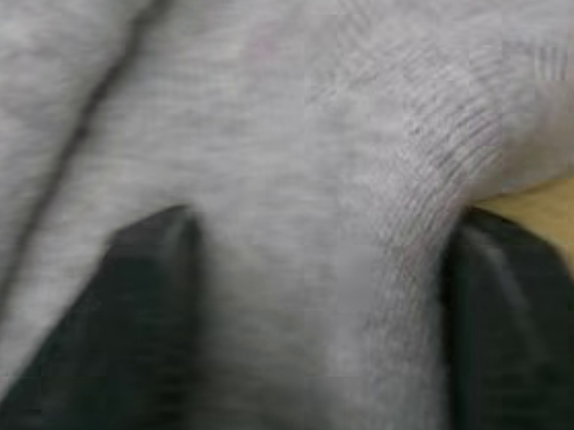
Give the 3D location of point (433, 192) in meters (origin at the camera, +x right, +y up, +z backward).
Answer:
(0.015, 0.003, -0.087)

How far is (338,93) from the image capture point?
0.098m

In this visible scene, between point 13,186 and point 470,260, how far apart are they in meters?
0.055

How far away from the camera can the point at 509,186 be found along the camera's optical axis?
0.103 m

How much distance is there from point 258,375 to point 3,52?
53mm

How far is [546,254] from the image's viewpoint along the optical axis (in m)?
0.080

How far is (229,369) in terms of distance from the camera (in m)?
0.092

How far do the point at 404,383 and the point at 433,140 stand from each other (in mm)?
26

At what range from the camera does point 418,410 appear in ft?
0.279

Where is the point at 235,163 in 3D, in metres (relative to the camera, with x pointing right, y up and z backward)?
(-0.007, 0.007, -0.102)

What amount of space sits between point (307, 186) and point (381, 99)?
0.013 meters

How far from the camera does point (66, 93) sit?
0.103m

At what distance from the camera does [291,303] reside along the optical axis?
94mm

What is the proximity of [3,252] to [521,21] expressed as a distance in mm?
68

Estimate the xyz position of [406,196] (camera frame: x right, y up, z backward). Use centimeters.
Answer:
(1.3, 0.2, -8.7)

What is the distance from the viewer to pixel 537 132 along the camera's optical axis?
9.5 centimetres

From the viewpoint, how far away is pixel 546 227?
110 millimetres

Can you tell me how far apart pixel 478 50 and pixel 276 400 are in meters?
0.046
